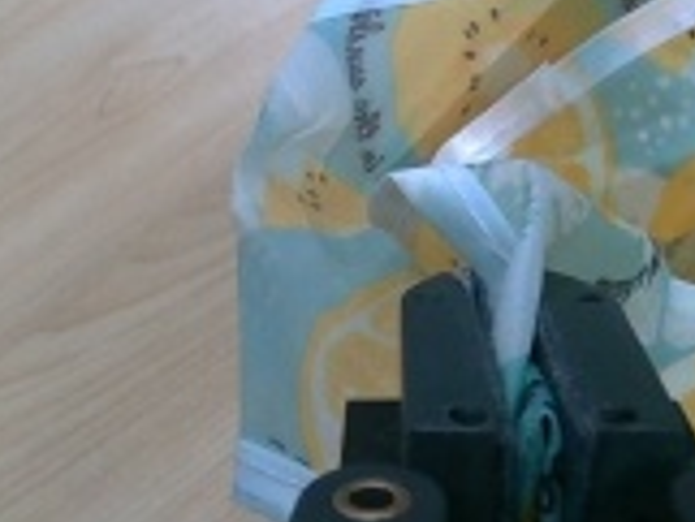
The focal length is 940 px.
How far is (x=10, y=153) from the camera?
284 mm

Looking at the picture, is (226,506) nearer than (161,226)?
Yes

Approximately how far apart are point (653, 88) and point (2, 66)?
0.743 ft

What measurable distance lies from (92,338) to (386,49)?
124mm

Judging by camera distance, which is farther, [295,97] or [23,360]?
[23,360]

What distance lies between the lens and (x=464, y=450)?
0.078 m

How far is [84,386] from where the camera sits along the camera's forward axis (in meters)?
0.238

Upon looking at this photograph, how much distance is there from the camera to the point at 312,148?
0.507ft

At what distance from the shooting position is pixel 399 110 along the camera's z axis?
16.0 cm

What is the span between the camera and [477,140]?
14.8cm

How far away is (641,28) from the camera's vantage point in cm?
14.6

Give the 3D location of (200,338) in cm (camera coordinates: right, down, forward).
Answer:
(-3.7, 2.0, 24.1)

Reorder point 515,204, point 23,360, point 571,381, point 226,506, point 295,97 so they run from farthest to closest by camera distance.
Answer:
point 23,360 → point 226,506 → point 295,97 → point 515,204 → point 571,381

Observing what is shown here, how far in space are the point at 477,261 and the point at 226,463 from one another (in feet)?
0.418

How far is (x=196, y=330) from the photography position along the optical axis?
24.3 cm

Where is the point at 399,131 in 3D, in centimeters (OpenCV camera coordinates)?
(0.9, -2.2, 15.9)

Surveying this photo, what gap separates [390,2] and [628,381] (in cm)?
10.0

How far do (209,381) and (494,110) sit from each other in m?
0.113

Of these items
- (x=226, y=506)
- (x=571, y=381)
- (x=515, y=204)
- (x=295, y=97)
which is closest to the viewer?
(x=571, y=381)

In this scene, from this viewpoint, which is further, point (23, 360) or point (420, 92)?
point (23, 360)

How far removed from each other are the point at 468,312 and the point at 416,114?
6.9 centimetres

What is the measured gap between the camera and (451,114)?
0.162 metres

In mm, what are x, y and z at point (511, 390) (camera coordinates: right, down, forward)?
(16, 13, 92)
